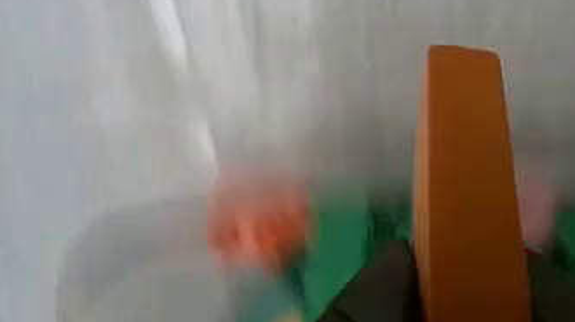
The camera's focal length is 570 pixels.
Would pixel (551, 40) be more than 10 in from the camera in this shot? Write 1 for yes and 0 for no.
0
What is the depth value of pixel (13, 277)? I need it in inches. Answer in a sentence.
The estimated depth of pixel (13, 277) from the camera is 11.0 in.
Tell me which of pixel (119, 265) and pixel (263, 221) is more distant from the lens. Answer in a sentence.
Ranking pixel (119, 265) and pixel (263, 221) by depth, the farther comes out as pixel (119, 265).
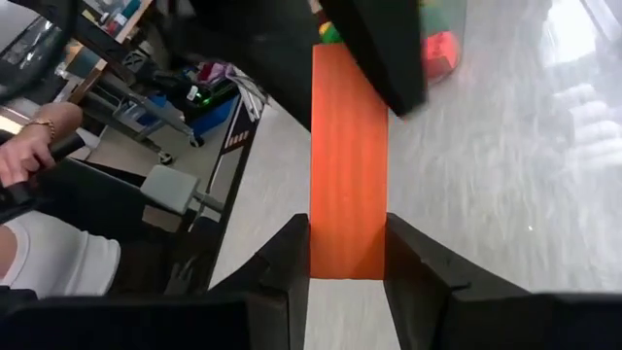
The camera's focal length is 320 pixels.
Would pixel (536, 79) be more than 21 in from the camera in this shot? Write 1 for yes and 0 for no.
0
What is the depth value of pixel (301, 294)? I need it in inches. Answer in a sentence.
The estimated depth of pixel (301, 294) from the camera is 3.1 in.
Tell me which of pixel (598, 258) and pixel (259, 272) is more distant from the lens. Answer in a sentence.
Ranking pixel (598, 258) and pixel (259, 272) by depth, the farther comes out as pixel (598, 258).
